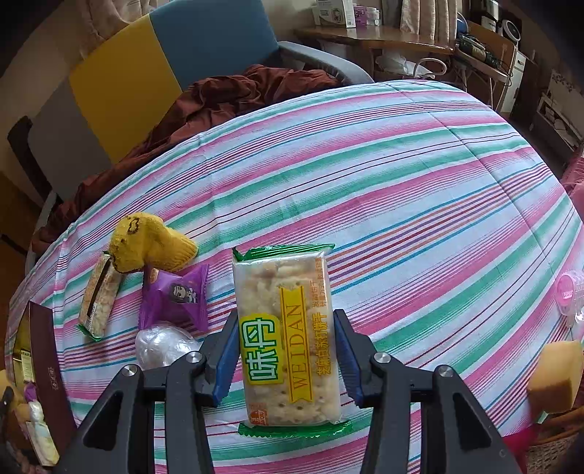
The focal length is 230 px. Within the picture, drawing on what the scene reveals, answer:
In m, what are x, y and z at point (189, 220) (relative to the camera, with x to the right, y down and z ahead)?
(-0.104, -0.036, 0.221)

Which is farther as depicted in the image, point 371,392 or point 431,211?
point 431,211

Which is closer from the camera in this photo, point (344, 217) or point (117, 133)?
point (344, 217)

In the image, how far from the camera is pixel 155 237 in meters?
0.162

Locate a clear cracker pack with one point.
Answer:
(286, 336)

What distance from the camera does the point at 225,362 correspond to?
0.078m

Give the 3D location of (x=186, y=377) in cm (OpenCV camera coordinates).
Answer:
(-3.5, 4.3, 6.4)

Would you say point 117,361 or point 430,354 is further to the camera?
point 117,361

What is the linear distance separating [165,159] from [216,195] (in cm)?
15.0

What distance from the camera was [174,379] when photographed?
0.062 meters

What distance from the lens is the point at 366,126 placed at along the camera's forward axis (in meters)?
0.238

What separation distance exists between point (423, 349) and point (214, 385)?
140 mm

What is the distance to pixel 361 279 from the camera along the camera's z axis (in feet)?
0.535

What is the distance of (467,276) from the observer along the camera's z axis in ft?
0.467

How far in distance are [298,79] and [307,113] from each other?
0.215 metres

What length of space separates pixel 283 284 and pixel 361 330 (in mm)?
77

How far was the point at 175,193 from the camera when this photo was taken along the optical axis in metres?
0.245

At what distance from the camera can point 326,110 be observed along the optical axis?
0.266 meters
